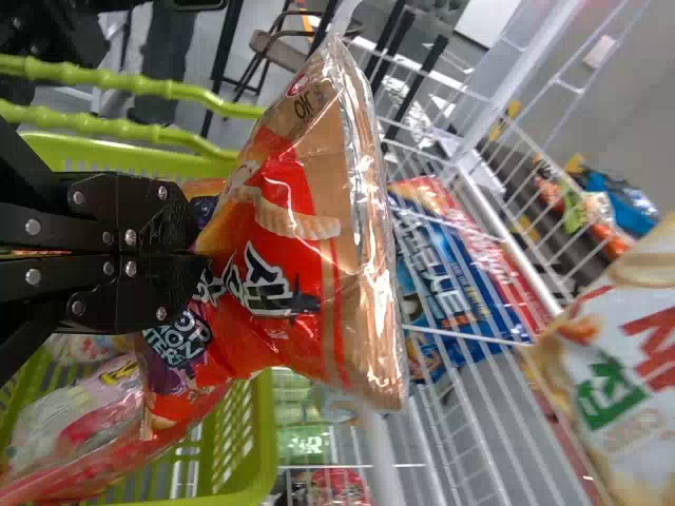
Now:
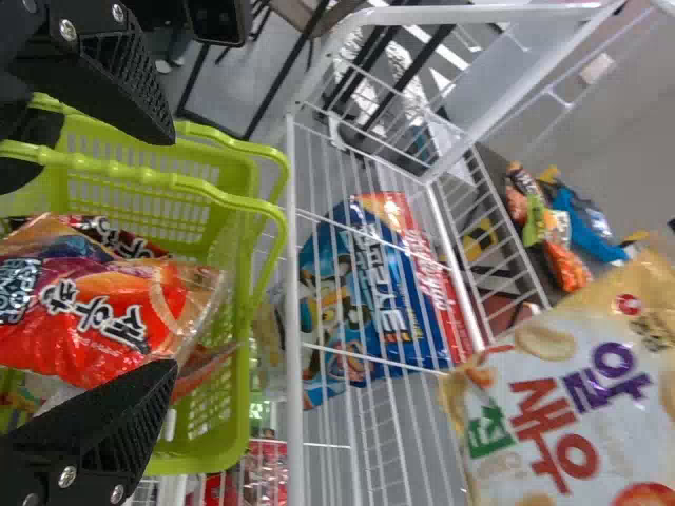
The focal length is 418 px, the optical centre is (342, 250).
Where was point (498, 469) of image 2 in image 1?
[633, 435]
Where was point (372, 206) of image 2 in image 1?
[408, 190]
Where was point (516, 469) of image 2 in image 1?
[658, 429]
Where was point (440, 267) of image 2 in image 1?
[493, 240]
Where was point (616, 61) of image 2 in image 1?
[617, 41]
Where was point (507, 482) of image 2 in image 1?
[650, 448]
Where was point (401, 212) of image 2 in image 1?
[438, 193]
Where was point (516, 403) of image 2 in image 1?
[636, 347]
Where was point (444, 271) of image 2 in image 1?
[498, 244]
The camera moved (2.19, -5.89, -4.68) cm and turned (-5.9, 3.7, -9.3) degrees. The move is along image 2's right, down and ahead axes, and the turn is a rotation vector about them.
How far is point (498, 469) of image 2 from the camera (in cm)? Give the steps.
In image 1: (633, 435)
Lens distortion: small
Without the rotation = (633, 435) rotated by (5.9, -3.7, 9.3) degrees = (556, 418)
Parallax in x = 556 − 498 = 58 px
Pixels from centre = 556 − 342 = 214 px
Depth = (focal length × move right − pixels from centre × move ahead) / parallax = (418 × 2.19 − 214 × (-4.68)) / 58 = (915.42 − (-1001.52)) / 58 = 1916.94 / 58 = 33.1 cm
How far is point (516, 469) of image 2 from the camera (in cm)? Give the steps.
In image 1: (658, 429)
Lens distortion: small
Without the rotation = (658, 429) rotated by (5.9, -3.7, 9.3) degrees = (579, 416)
Parallax in x = 579 − 516 = 63 px
Pixels from centre = 579 − 342 = 237 px
Depth = (focal length × move right − pixels from centre × move ahead) / parallax = (418 × 2.19 − 237 × (-4.68)) / 63 = (915.42 − (-1109.16)) / 63 = 2024.58 / 63 = 32.1 cm
